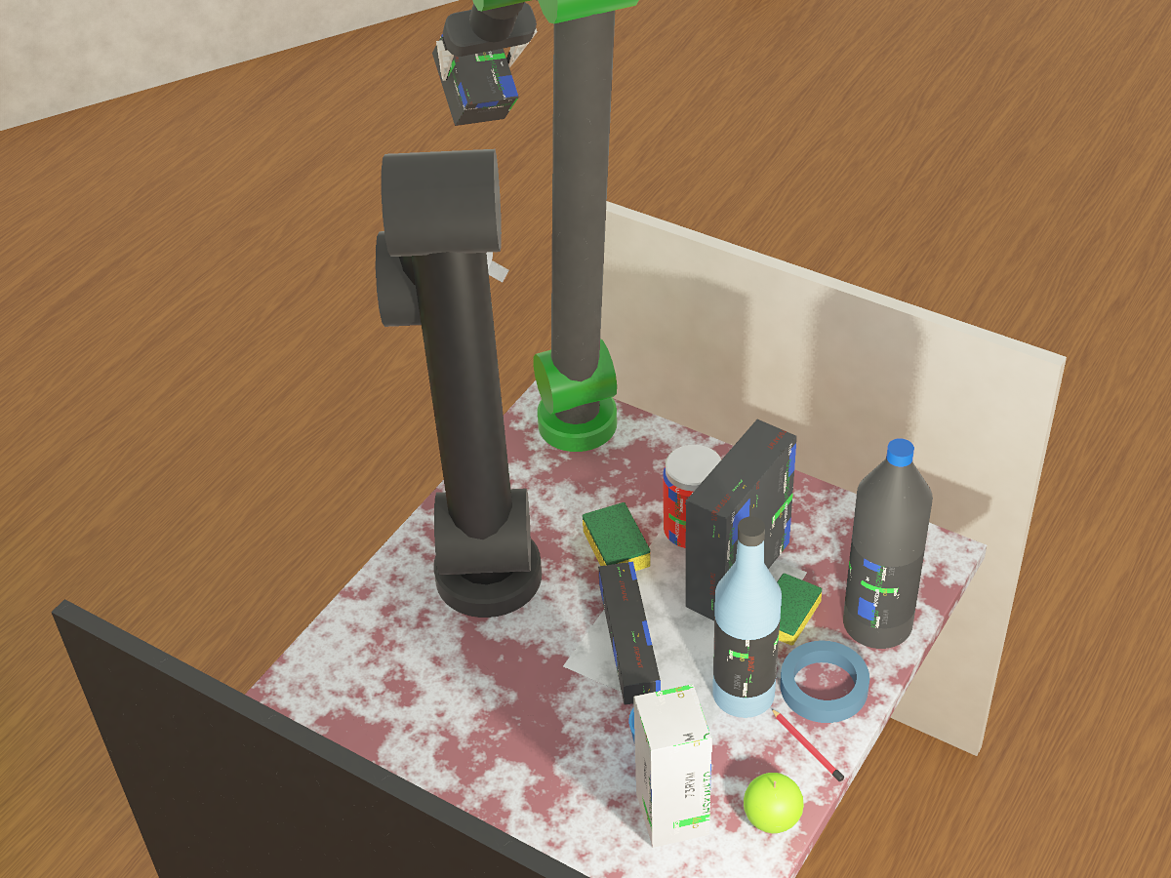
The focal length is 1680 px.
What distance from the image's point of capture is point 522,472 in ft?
7.687

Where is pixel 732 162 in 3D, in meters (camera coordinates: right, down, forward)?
(0.350, -0.659, 3.994)

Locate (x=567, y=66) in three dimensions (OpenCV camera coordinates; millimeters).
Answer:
(-20, -411, 1852)

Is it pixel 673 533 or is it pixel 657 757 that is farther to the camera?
pixel 673 533

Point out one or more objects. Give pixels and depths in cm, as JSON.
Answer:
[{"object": "sponge", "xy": [616, 537], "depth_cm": 220.4}, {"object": "bottle", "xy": [887, 550], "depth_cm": 197.1}]

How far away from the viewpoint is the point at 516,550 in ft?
6.873

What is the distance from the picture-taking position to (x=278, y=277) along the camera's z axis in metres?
3.745

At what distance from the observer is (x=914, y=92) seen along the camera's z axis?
4.178 meters

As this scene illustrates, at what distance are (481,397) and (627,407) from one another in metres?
0.542

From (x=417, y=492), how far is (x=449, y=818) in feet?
5.747

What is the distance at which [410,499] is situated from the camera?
3239 mm

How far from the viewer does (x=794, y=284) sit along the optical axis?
2328 mm

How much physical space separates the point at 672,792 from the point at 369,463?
5.251 ft

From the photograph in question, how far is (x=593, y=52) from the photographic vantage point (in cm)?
183.1

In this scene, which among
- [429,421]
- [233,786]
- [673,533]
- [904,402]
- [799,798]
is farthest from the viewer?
[429,421]

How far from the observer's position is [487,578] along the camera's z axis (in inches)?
84.39

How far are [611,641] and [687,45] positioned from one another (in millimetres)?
2608

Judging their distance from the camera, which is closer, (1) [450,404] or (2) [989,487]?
(1) [450,404]
